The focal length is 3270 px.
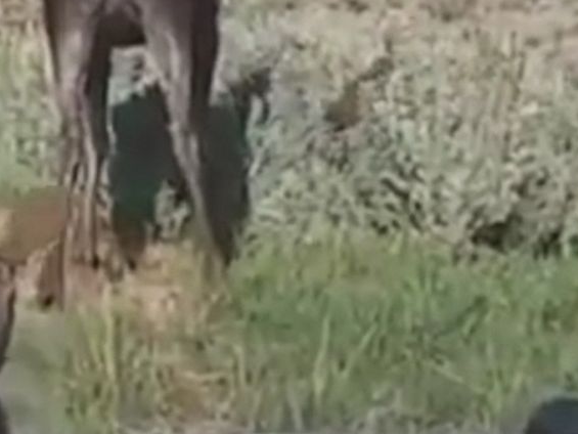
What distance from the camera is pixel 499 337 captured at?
5.65 meters

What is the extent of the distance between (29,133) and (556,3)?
3.09 feet

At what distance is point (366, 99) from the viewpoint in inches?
224

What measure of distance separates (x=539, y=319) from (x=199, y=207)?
62 cm

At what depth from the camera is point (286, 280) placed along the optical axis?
567 centimetres

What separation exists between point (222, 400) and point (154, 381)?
4.8 inches

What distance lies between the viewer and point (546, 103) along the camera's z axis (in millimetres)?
5713

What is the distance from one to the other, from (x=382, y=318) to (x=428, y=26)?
517mm

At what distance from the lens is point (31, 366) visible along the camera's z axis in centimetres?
552

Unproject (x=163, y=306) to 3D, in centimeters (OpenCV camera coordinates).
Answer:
(-22, 15, 563)

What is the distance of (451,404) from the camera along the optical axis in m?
5.61

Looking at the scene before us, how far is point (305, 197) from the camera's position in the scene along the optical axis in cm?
569

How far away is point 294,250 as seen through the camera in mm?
5666

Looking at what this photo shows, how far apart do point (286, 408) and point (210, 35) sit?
66 cm

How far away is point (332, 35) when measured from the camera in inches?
224

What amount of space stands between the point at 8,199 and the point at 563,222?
0.97 m

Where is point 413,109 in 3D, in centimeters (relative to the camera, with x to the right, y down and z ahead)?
(22, -19, 571)

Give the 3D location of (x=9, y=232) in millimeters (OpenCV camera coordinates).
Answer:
(-476, 27, 5559)
